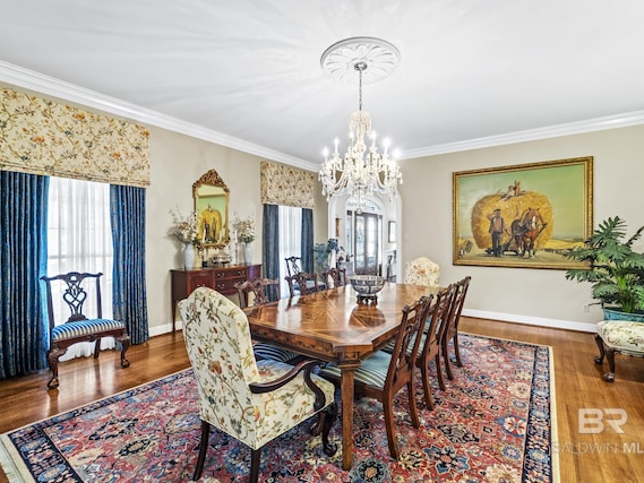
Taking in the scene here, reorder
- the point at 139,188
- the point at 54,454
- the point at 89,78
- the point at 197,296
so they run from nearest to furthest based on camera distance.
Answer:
1. the point at 197,296
2. the point at 54,454
3. the point at 89,78
4. the point at 139,188

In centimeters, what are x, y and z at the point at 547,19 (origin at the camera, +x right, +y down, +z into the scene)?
(162, -159, 229)

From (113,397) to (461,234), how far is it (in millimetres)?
5010

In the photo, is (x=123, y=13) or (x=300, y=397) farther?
(x=123, y=13)

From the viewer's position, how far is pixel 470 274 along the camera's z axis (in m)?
5.27

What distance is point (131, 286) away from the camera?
3.97 m

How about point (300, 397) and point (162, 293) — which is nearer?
point (300, 397)

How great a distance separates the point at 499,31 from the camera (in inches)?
95.5

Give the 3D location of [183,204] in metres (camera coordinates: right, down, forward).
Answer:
(-1.92, -0.52, 4.57)

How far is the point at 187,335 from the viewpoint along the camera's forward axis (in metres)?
1.73

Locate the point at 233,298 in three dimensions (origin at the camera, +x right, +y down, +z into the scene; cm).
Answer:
(-140, 90, 521)

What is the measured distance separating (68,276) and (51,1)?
93.6 inches

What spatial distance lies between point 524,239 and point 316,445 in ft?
14.3

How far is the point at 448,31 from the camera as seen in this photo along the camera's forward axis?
7.97 ft

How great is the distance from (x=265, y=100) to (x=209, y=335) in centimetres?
296

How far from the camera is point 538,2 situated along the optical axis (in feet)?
7.00

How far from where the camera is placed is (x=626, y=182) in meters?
4.15

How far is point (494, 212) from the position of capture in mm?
5053

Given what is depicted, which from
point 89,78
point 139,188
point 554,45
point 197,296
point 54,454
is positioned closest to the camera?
point 197,296

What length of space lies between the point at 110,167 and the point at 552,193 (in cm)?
578

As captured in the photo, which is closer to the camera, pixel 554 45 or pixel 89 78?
pixel 554 45

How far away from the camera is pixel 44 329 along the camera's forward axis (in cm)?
331

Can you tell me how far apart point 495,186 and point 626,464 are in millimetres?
3988
